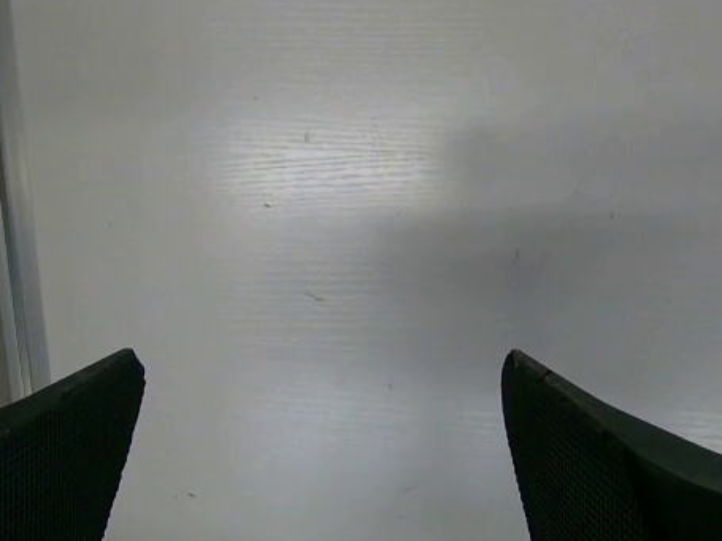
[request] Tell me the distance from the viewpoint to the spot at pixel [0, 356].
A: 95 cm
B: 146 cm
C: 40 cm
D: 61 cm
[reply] C
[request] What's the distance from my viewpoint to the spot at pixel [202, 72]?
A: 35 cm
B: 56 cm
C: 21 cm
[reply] A
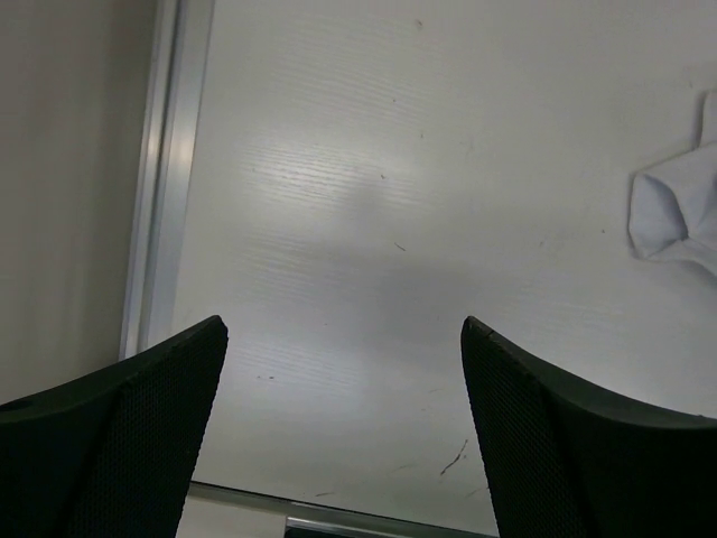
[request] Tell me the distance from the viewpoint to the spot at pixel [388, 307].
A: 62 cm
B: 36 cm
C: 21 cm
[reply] B
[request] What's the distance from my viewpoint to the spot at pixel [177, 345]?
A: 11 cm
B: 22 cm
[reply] A
